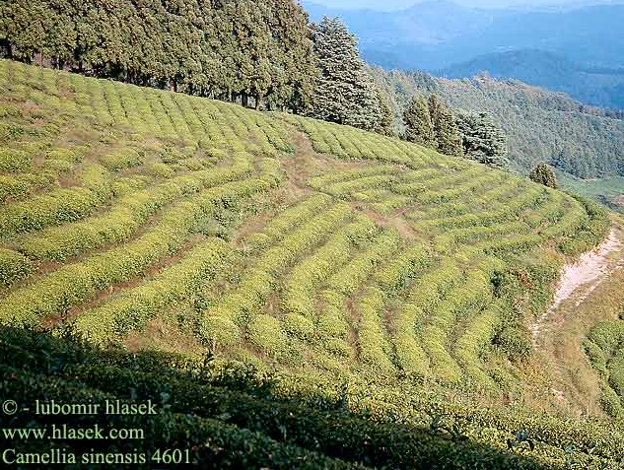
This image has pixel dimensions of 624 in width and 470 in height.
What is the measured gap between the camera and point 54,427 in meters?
9.89

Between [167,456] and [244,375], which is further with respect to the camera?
[244,375]

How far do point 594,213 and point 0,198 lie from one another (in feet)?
158

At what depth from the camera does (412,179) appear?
153 feet

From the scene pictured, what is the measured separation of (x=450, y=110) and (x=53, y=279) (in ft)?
219

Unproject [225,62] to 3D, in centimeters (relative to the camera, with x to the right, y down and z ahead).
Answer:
(-911, -1812, 5972)

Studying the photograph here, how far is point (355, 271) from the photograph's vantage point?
30471mm

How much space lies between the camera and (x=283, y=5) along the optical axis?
6714 centimetres

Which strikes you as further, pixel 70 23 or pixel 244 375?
pixel 70 23

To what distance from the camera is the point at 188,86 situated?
58180 mm

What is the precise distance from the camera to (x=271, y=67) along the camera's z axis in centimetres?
6251

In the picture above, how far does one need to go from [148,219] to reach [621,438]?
22.1 meters

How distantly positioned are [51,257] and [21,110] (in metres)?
15.5

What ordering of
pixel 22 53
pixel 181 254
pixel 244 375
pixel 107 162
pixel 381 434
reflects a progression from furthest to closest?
pixel 22 53, pixel 107 162, pixel 181 254, pixel 244 375, pixel 381 434

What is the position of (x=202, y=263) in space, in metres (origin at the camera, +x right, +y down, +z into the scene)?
(-4.96, 1.30, 25.76)

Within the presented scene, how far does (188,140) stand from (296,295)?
1825 cm

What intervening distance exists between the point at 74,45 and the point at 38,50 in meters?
2.95

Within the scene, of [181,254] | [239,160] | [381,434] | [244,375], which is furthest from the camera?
[239,160]

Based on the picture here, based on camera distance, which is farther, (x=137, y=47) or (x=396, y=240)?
(x=137, y=47)

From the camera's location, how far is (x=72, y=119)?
1403 inches

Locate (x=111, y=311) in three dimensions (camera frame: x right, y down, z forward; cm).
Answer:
(-724, 278, 2056)

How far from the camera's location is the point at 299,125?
52.2 metres

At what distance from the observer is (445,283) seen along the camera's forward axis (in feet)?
110
